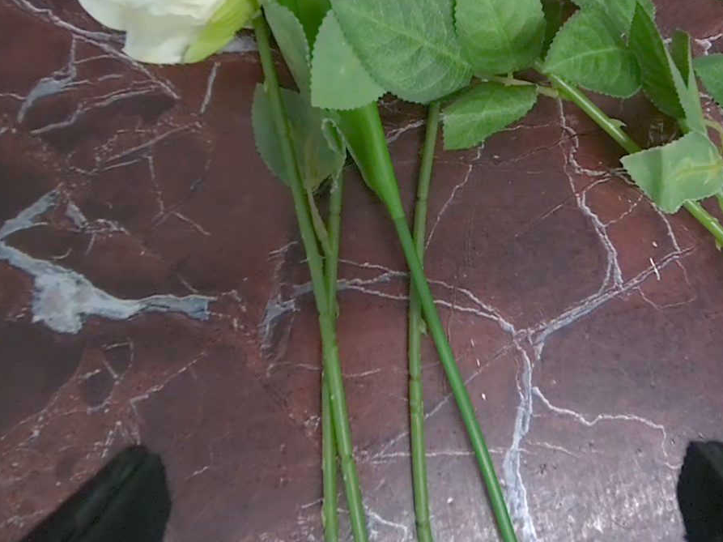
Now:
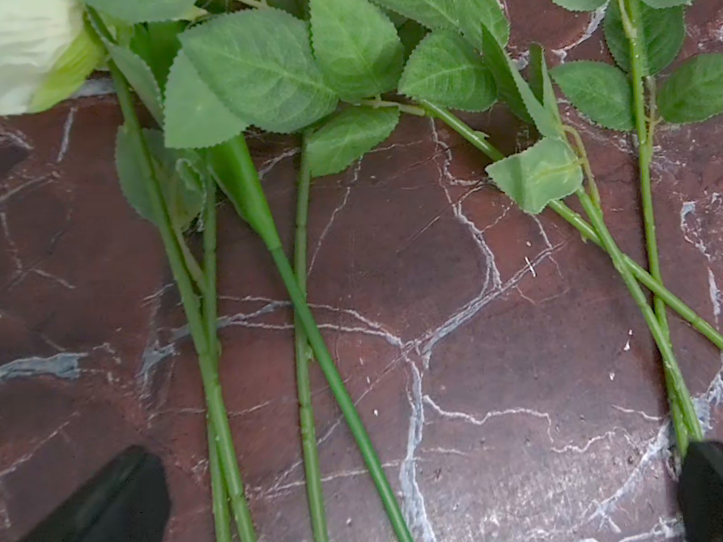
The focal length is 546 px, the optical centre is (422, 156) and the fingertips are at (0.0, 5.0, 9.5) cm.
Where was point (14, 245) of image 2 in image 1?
[158, 187]
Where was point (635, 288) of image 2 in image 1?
out of view
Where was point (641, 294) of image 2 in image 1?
out of view
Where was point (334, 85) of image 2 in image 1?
[471, 58]
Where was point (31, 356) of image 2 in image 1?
[168, 294]
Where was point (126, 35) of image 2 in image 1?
out of view
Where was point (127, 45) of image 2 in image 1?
[278, 3]
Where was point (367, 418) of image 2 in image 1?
[475, 401]
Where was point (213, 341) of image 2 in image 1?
[332, 303]
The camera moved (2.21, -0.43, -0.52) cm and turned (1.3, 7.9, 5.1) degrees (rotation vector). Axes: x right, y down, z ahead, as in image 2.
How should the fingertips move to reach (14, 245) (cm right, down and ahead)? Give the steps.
Match in image 1: (158, 187)
Lens distortion: small
Without the rotation = (158, 187) rotated by (-1.3, -7.9, -5.1) degrees = (62, 231)
Shift in x = 62 - 14 = 48 px
Pixels from centre = 62 - 422 = -360 px
Depth = (focal length × move right - pixels from centre × move ahead) / shift = (546 × 2.21 - (-360) × (-0.52)) / 48 = (1206.66 - 187.2) / 48 = 1019.46 / 48 = 21.2 cm
Right of the camera ≈ -15.9 cm
Down from the camera ≈ 3.2 cm
From the fingertips = (right, down, depth) - fingertips = (-15.9, 3.2, 21.2) - (0.0, 5.0, 9.5) = (-15.9, -1.8, 11.7) cm
Would the fingertips close on that exact spot? no
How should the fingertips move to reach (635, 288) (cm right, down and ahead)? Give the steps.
Match in image 1: out of view, so can't triangulate
Depth ≈ 25.3 cm
Right of the camera ≈ 9.9 cm
Down from the camera ≈ 5.7 cm
From the fingertips = (right, down, depth) - fingertips = (9.9, 5.7, 25.3) - (0.0, 5.0, 9.5) = (9.9, 0.7, 15.8) cm
Would the fingertips close on that exact spot? no
